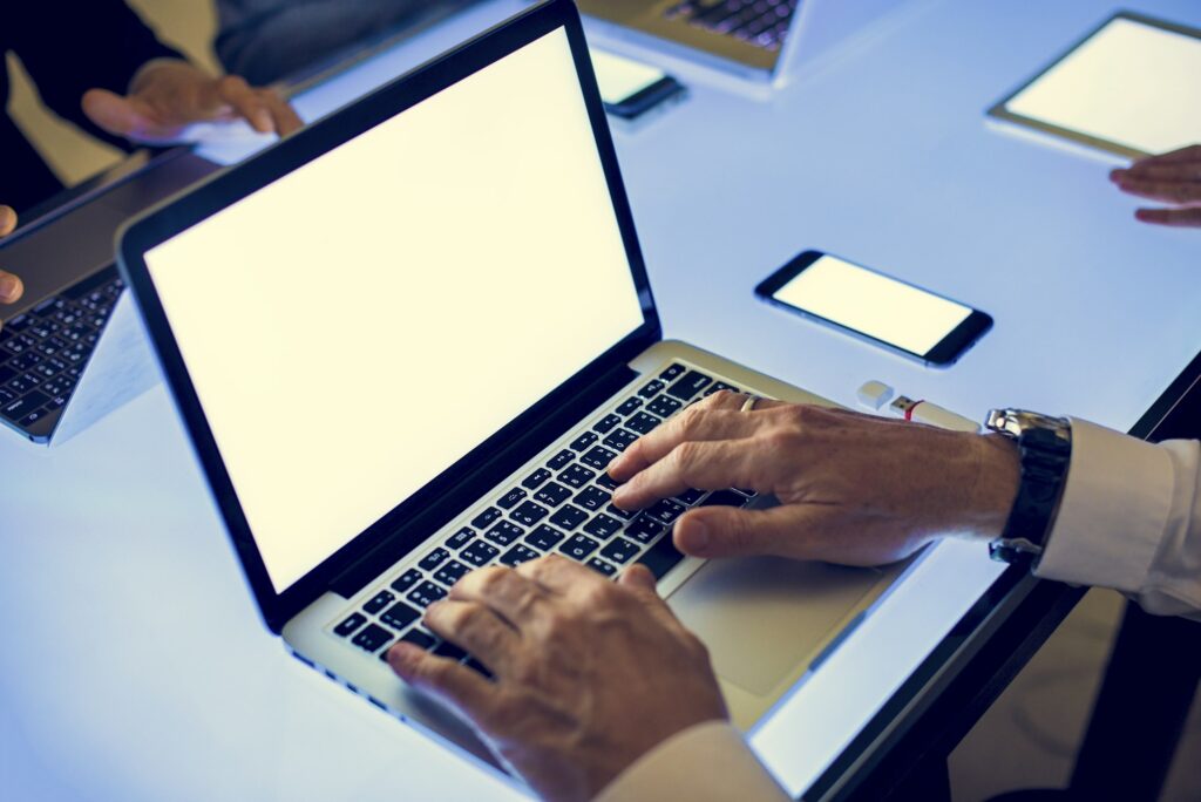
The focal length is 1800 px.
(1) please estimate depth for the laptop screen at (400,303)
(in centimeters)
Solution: The camera is 81.8 cm from the laptop screen at (400,303).
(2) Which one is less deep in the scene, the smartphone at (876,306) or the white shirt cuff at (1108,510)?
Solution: The white shirt cuff is closer to the camera.
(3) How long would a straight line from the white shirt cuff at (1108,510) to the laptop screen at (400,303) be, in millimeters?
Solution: That's roughly 342 mm.
